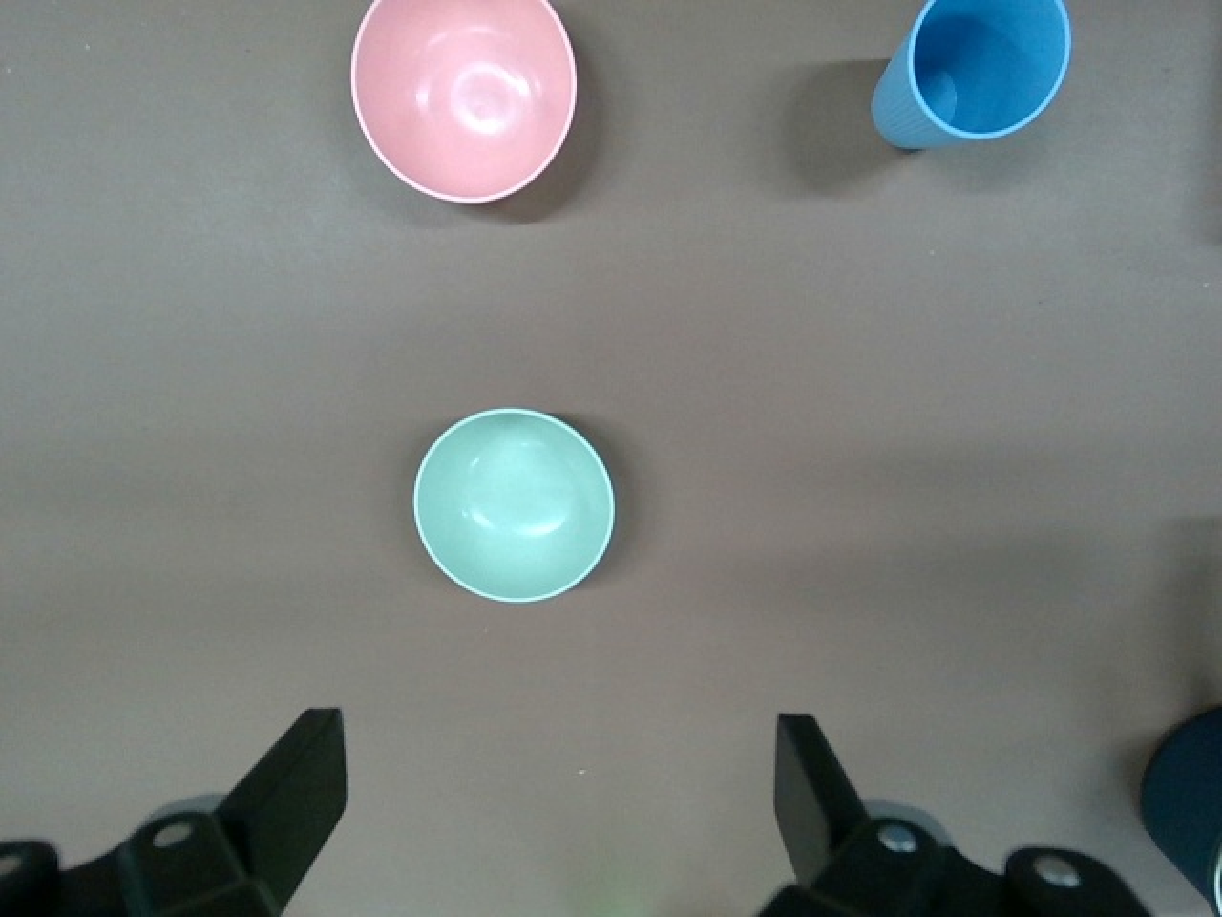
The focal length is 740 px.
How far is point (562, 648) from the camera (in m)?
0.568
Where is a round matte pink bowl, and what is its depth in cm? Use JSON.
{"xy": [464, 85], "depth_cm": 47.7}
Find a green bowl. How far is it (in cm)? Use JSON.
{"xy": [516, 501], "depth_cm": 54.0}
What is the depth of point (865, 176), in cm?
49.0
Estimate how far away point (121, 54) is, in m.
0.488
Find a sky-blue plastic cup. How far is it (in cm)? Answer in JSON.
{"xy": [978, 67], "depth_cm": 44.4}
